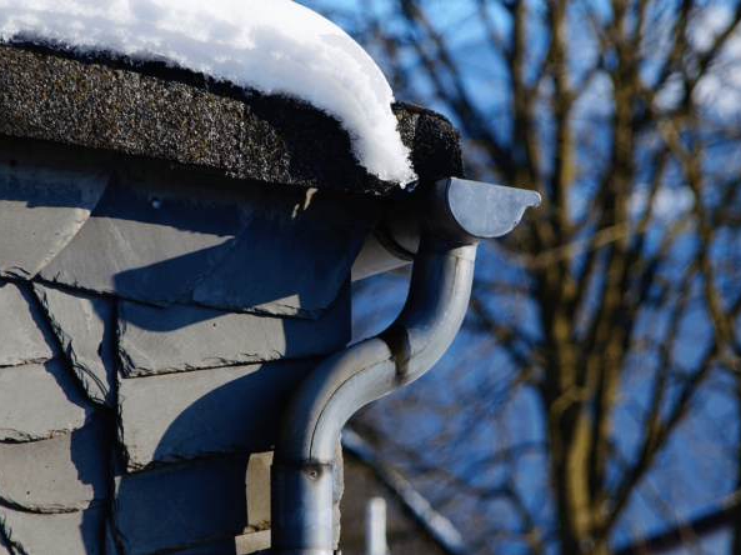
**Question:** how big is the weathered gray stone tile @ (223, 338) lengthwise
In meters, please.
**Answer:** 0.30 m

